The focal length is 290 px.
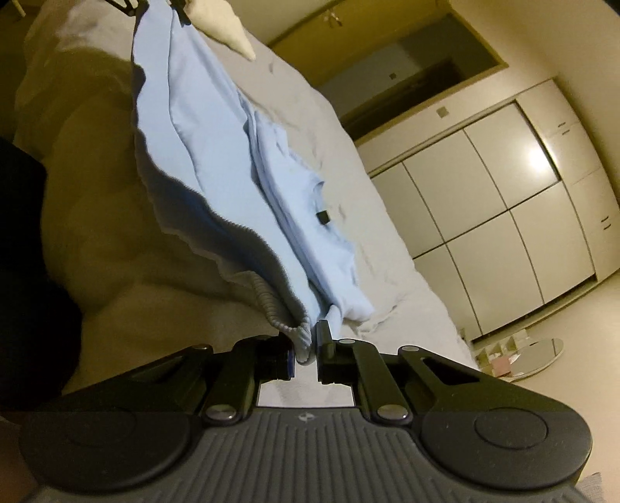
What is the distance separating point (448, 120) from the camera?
188.8 cm

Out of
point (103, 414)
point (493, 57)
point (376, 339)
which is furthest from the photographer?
point (493, 57)

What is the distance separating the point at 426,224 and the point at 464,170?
55.1 centimetres

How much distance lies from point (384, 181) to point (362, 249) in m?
1.692

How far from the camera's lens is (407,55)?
2.621m

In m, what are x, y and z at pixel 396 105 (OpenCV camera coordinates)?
(1.072, -1.842, 2.921)

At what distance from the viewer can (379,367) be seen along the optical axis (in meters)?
0.078

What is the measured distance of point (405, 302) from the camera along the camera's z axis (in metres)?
0.813

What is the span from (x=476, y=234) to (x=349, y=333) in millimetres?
1971

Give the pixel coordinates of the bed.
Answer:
[388, 240]

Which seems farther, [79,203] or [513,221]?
[513,221]

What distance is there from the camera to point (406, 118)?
204.7 cm

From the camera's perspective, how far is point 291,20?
61.39 inches

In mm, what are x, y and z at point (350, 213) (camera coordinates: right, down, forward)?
(125, -134, 794)

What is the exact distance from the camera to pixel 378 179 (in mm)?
2245

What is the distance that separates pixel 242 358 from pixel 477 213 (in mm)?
2328

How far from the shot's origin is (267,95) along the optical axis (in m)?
0.668

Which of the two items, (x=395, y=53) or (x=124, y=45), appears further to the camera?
(x=395, y=53)
